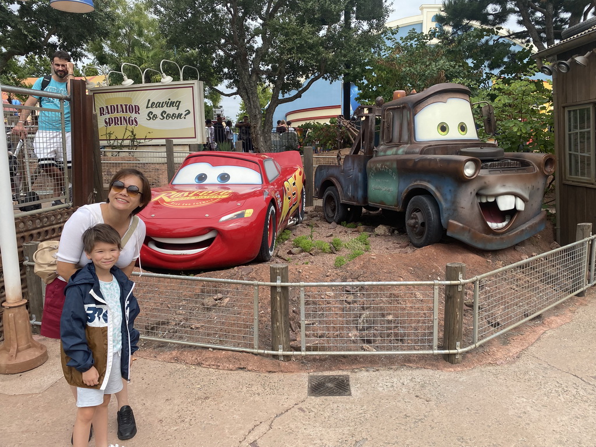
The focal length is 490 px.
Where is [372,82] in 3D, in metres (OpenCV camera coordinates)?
(2.43, -4.59, 16.06)

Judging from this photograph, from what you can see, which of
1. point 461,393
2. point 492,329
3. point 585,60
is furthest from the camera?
point 585,60

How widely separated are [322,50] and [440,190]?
1132 centimetres

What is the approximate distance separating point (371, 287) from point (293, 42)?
12343mm

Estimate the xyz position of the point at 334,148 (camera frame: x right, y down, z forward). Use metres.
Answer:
(1.24, -2.57, 16.84)

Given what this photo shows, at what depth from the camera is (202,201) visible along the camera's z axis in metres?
5.82

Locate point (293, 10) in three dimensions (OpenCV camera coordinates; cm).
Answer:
(-15, -720, 1670)

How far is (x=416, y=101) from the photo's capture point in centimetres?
700

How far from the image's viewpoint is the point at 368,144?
8.03 meters

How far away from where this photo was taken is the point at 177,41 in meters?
16.9

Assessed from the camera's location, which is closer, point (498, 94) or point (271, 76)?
point (498, 94)

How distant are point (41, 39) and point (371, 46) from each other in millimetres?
10700

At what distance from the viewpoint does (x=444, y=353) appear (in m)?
3.94

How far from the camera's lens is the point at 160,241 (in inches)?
213

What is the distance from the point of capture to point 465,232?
5.94 meters

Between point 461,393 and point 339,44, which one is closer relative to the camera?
point 461,393

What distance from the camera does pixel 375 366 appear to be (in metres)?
3.95

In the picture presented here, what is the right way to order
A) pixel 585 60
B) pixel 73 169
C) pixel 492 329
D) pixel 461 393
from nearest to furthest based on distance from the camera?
pixel 461 393
pixel 492 329
pixel 73 169
pixel 585 60

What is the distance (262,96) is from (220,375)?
56.8 meters

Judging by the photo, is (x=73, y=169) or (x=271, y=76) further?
(x=271, y=76)

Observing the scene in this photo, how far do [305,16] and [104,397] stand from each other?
50.8 feet

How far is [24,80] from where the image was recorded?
107ft

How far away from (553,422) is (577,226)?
3154 mm
